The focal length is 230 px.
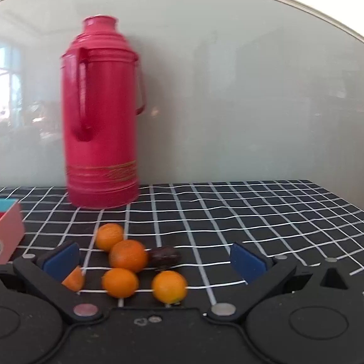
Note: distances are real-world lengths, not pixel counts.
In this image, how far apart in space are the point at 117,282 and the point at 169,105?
40.4 centimetres

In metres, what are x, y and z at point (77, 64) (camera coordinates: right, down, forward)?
(-0.147, -0.174, 0.286)

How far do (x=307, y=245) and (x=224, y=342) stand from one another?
31.7 cm

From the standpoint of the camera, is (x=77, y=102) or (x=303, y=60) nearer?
(x=77, y=102)

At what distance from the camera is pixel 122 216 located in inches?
14.50

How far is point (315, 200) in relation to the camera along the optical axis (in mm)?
469

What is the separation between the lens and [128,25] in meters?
0.429

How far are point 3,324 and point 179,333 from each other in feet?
0.147

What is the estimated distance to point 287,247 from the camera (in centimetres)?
30.0

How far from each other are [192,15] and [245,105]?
9.99 inches

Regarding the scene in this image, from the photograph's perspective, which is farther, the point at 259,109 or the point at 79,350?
the point at 259,109

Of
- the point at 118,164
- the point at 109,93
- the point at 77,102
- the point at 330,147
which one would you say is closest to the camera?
the point at 77,102

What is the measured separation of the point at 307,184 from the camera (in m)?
0.576

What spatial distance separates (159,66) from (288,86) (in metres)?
0.339

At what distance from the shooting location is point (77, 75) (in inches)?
11.57

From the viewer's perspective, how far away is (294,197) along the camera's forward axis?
1.581 feet

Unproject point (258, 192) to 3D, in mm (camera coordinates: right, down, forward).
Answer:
(171, 23, 502)

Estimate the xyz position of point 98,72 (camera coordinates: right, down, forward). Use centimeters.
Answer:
(-12.6, -17.2, 32.0)

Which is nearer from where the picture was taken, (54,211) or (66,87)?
(66,87)

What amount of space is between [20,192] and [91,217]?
22.6cm

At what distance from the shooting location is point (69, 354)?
0.036 meters

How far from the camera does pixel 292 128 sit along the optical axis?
57.5 cm

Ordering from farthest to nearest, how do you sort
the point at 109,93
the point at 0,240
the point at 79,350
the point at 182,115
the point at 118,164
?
the point at 182,115 → the point at 118,164 → the point at 109,93 → the point at 0,240 → the point at 79,350
